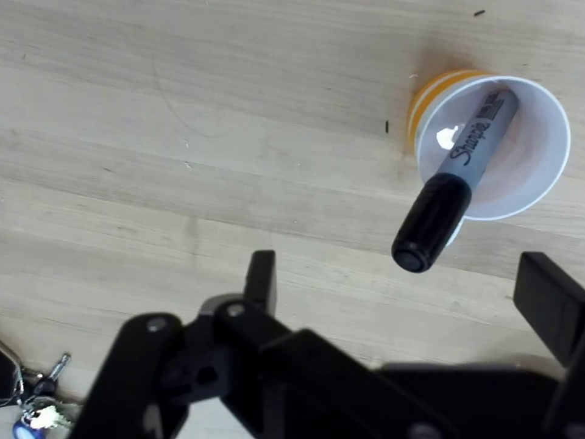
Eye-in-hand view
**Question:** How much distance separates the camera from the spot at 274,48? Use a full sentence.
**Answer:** From the viewpoint of this photo, the spot at 274,48 is 28.9 cm away.

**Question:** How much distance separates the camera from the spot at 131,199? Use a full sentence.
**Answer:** From the viewpoint of this photo, the spot at 131,199 is 34.2 cm away.

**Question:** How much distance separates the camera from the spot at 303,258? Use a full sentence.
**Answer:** From the viewpoint of this photo, the spot at 303,258 is 34.4 cm away.

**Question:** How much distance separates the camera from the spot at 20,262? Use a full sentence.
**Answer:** From the viewpoint of this photo, the spot at 20,262 is 37.6 cm away.

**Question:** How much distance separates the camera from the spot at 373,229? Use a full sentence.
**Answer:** From the viewpoint of this photo, the spot at 373,229 is 32.8 cm away.

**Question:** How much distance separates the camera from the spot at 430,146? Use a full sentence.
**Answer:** From the viewpoint of this photo, the spot at 430,146 is 23.3 cm away.

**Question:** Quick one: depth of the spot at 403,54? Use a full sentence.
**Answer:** Looking through the camera, the spot at 403,54 is about 28.0 cm away.

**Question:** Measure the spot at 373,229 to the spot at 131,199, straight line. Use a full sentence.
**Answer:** The actual distance between the spot at 373,229 and the spot at 131,199 is close to 18.2 cm.

